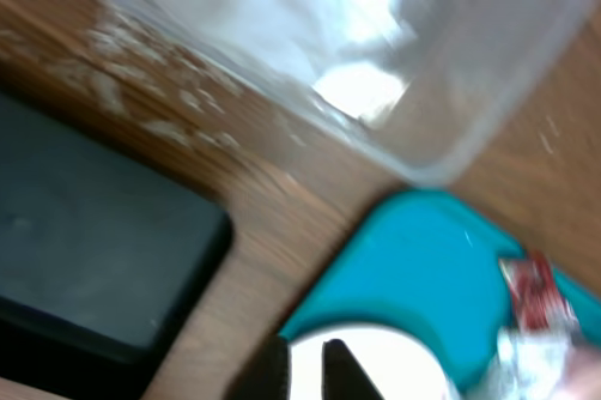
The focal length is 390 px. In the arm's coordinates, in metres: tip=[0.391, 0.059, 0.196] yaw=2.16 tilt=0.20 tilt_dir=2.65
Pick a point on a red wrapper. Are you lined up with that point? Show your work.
Red wrapper: at (544, 311)
Spot straight below the gripper: (259, 166)
Offset right in the image ≈ 0.238 m
Offset up in the image ≈ -0.126 m
Image right, in the arm's axes = (cos(yaw), sin(yaw)) = (cos(2.16), sin(2.16)) = (-0.556, 0.831)
Image up, in the arm's axes = (-sin(yaw), cos(yaw)) = (-0.831, -0.556)
Move = offset right · image right + offset up · image up = 0.238 · (-0.556, 0.831) + (-0.126) · (-0.831, -0.556) = (-0.028, 0.268) m
New position = tip + move = (0.391, 0.059) + (-0.028, 0.268) = (0.363, 0.327) m
Distance to move = √((-0.028)² + 0.268²) = 0.269 m
Lined up (within 0.02 m)? 0.269 ≥ 0.02, so no
